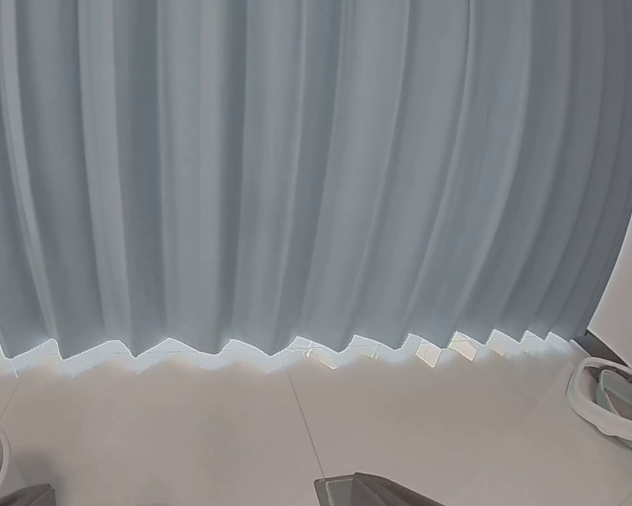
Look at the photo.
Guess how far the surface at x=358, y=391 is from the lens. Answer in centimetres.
84.1 cm
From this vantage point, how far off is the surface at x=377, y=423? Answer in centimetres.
73.8 cm
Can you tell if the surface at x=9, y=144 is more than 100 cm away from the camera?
no
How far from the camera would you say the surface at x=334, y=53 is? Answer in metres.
0.686 m
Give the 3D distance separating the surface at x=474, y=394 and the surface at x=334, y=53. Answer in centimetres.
92.9 cm
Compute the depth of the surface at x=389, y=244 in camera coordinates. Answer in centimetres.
89.6 cm
